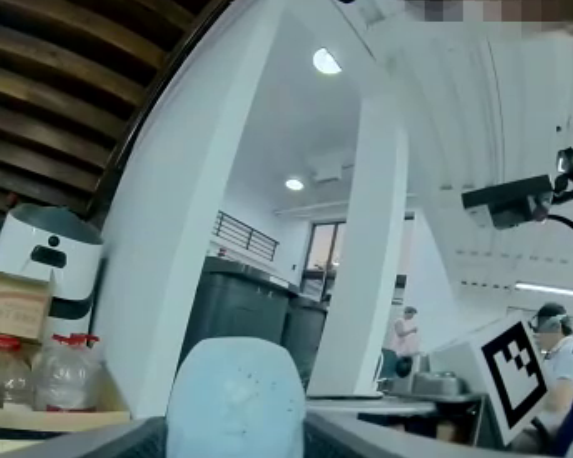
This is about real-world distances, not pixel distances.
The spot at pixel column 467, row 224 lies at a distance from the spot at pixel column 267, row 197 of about 4.524 metres.
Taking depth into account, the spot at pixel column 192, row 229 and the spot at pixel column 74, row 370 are 0.695 metres apart.
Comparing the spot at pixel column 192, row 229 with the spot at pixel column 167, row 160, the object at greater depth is the spot at pixel column 167, row 160.
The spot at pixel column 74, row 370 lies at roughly 0.596 metres from the camera.
